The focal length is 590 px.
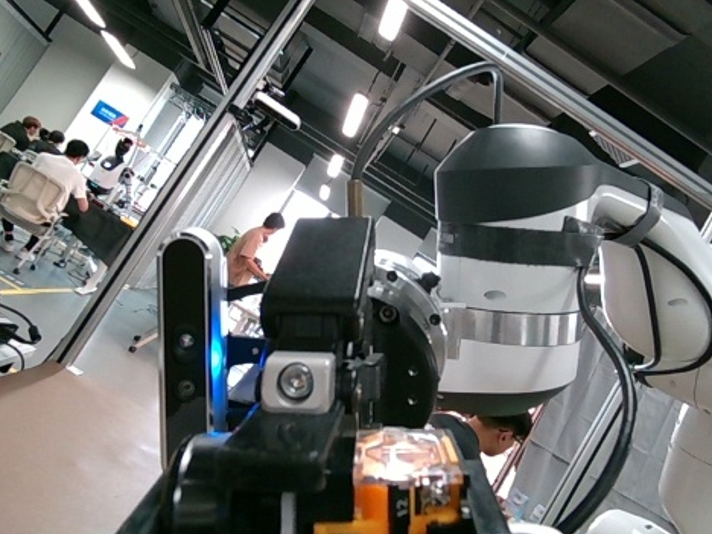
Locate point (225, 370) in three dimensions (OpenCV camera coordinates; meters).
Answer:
(-0.040, 0.032, 0.181)

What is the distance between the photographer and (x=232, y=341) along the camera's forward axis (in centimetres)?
19.4

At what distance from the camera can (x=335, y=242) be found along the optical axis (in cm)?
17.7

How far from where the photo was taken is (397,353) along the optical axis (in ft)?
0.701

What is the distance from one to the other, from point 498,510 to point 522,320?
21.5 cm

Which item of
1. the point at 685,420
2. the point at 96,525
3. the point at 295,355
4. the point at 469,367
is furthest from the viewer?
the point at 96,525

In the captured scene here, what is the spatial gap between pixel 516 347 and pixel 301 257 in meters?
0.202

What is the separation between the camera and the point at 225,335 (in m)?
0.182

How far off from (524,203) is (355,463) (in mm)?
239

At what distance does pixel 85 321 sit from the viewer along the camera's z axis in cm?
133.4

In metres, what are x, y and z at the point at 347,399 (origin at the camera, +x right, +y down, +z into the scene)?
(-0.002, 0.036, 0.160)

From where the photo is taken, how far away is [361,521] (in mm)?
122

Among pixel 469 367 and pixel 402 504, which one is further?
pixel 469 367

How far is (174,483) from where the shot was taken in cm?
12.6

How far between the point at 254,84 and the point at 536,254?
3.715 feet

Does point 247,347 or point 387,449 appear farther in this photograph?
point 247,347

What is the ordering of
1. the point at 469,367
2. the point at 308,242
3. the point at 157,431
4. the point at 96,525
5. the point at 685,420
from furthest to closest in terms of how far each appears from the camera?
the point at 157,431
the point at 96,525
the point at 685,420
the point at 469,367
the point at 308,242

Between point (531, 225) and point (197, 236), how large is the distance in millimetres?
218

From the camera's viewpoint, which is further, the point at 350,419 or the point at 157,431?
the point at 157,431

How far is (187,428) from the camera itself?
0.578 ft

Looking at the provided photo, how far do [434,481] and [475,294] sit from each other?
0.728ft

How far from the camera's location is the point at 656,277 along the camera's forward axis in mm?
457

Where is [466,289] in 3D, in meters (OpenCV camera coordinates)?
(0.064, 0.013, 0.344)
